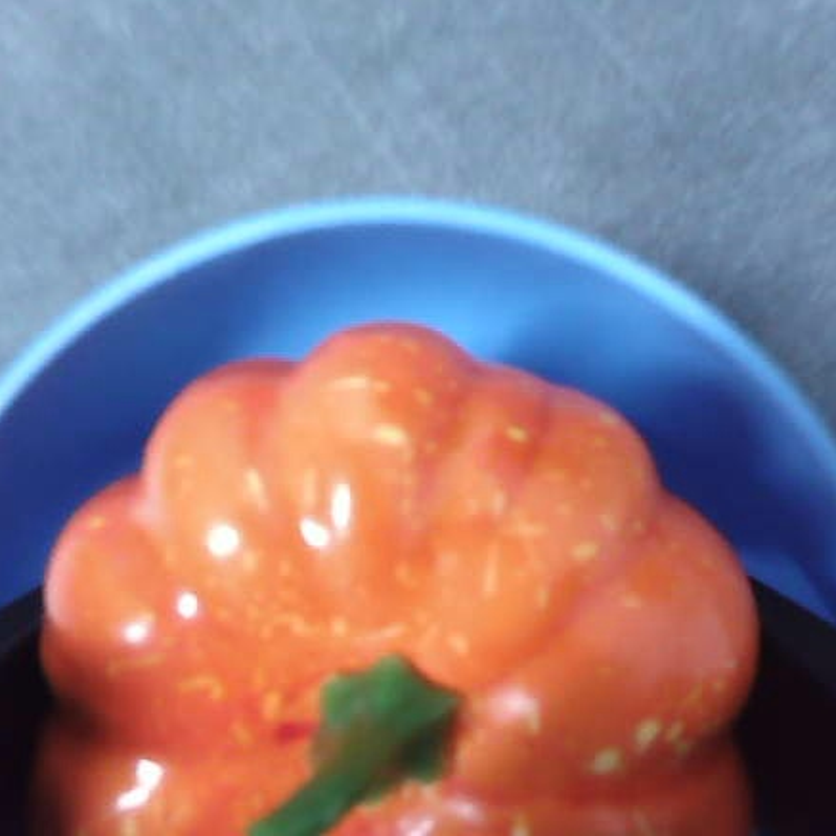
<question>Are the fingers to the left of the bowl at <58, 414>? Return a boolean.</question>
<answer>false</answer>
<question>Quick one: in the image, is the pumpkin at <400, 571> right of the bowl at <58, 414> or left of it?</question>
<answer>right</answer>
<question>Is the pumpkin at <400, 571> down or up from the bowl at <58, 414> as it appears in the image?</question>
<answer>down</answer>
<question>Does moving the pumpkin at <400, 571> to where the bowl at <58, 414> is mean moving it farther from the camera or closer to the camera?</question>
<answer>farther</answer>
